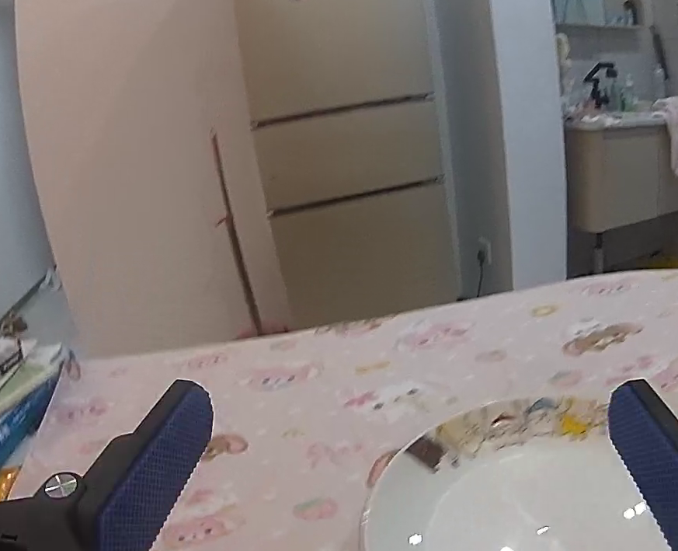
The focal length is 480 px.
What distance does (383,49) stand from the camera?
1.192 metres

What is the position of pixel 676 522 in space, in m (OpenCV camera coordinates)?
(0.059, 0.047, 0.062)

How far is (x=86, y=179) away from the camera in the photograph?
63.83 inches

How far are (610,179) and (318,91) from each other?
3.595 ft

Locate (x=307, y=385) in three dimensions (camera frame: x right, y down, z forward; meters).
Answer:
(-0.033, 0.109, 0.467)

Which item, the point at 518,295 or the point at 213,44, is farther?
the point at 213,44

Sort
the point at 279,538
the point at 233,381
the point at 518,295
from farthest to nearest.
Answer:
the point at 518,295 → the point at 233,381 → the point at 279,538

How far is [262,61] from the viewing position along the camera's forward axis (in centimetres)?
116.0

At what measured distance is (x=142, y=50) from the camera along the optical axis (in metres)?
1.508

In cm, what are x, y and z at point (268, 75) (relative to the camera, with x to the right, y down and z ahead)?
(-19.9, -51.9, 117.5)

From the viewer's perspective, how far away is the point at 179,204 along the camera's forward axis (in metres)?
1.704

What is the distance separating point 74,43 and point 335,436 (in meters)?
1.768

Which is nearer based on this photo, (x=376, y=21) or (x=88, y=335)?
(x=376, y=21)

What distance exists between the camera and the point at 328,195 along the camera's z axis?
51.33 inches

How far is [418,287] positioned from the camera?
4.718 ft

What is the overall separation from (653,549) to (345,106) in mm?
1213

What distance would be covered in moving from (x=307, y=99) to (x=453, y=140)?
2.671ft

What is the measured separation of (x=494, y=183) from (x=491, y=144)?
13.6 centimetres

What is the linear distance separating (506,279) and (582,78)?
1.030 metres

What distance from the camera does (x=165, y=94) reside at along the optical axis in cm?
157.4

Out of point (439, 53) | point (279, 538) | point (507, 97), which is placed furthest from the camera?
point (439, 53)

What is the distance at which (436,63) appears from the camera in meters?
1.737

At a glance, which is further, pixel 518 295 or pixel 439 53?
pixel 439 53
